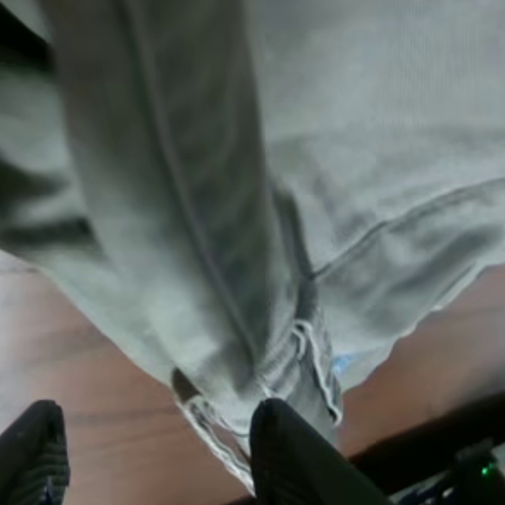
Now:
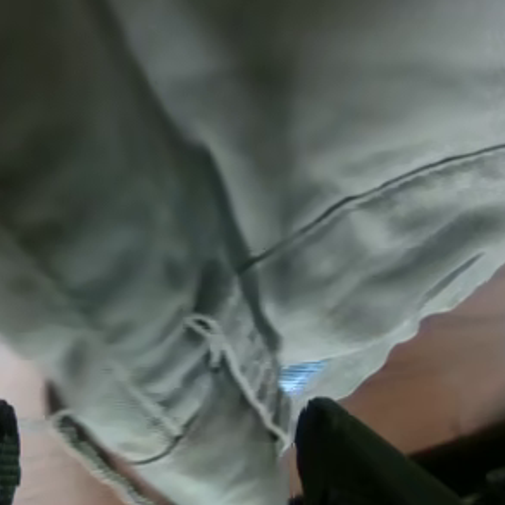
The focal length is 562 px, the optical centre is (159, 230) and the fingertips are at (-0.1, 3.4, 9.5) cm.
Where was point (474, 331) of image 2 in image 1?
[454, 325]
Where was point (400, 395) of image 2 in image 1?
[390, 383]
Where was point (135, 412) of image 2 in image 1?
[256, 395]
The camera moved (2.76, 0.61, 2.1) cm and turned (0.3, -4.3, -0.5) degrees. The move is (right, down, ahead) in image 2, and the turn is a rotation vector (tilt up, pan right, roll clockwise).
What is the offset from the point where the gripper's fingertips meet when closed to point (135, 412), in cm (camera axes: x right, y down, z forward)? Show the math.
Same point in image 1: (256, 395)
Lens distortion: small
Corrected for the turn = (256, 395) rotated by (-0.3, 4.3, 0.5) degrees = (299, 402)
Shift in x = 299 − 135 = 164 px
Pixels from centre = 299 − 159 = 140 px
Depth = (focal length × move right − pixels from centre × move ahead) / shift = (562 × 2.76 − 140 × 2.1) / 164 = (1551.12 − 294) / 164 = 1257.12 / 164 = 7.7 cm
Right of the camera = (x − centre x) × depth / focal length = (135 − 159) × 7.7 / 562 = -0.3 cm
Down from the camera = (y − centre y) × depth / focal length = (412 − 230) × 7.7 / 562 = 2.5 cm
From the fingertips = (right, down, depth) − fingertips = (-0.3, 2.5, 7.7) − (-0.1, 3.4, 9.5) = (-0.2, -0.9, -1.8) cm
Would closing now pinch that exact spot? maybe
